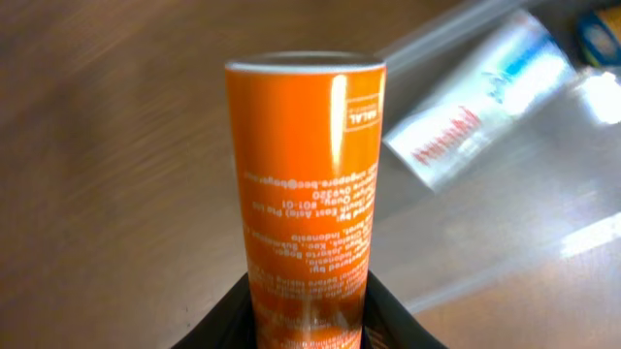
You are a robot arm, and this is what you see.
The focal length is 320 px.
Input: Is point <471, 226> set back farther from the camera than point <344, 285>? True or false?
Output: True.
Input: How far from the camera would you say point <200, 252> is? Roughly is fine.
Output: Roughly 282 millimeters.
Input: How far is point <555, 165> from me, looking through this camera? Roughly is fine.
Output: Roughly 255 millimeters.
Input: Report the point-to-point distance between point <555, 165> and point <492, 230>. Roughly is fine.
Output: Roughly 72 millimeters.
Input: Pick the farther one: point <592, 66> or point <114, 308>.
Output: Point <114, 308>.
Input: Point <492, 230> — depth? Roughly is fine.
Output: Roughly 270 millimeters.
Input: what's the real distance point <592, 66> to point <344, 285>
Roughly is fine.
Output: Roughly 287 millimeters.
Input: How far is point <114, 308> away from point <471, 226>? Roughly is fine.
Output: Roughly 338 millimeters.
